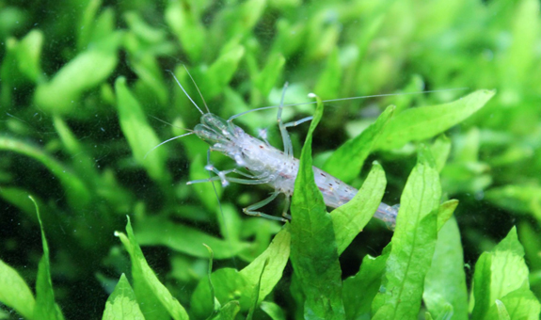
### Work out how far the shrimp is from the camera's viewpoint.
about 10.4 cm

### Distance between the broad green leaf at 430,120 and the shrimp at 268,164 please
about 3.1 cm

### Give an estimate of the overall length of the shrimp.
about 4.9 cm

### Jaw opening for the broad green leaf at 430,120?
about 0.6 cm

